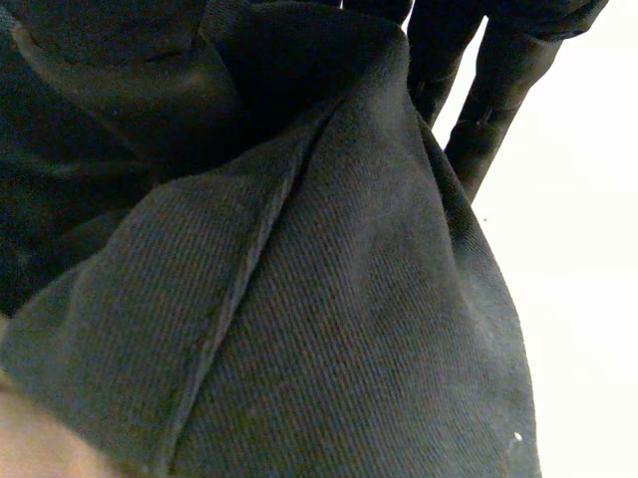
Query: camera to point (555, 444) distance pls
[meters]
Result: It's roughly 0.473 meters from the lens.
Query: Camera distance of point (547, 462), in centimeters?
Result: Estimated at 46.8 centimeters.
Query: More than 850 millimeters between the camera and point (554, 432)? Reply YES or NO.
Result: NO
